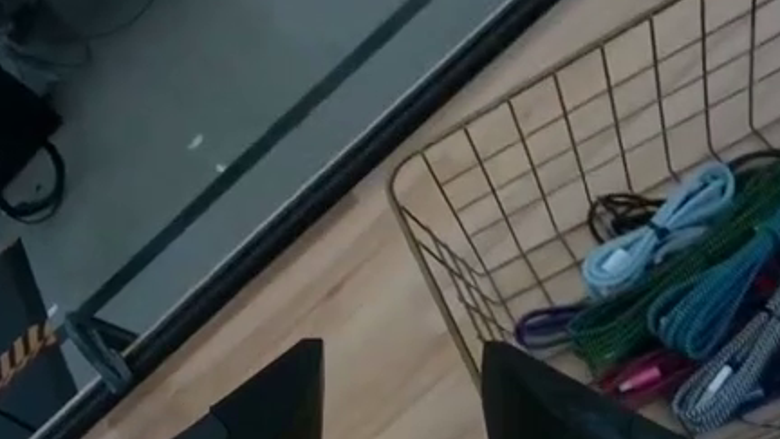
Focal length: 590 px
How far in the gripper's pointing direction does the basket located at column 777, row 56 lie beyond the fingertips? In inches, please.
Approx. 13.2 inches.
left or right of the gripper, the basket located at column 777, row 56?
Hmm, right.
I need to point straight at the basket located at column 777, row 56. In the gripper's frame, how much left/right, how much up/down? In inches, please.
It's 11.1 inches to the right and 2.3 inches up.
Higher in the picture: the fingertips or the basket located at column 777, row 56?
In the picture, the basket located at column 777, row 56 appears higher than the fingertips.
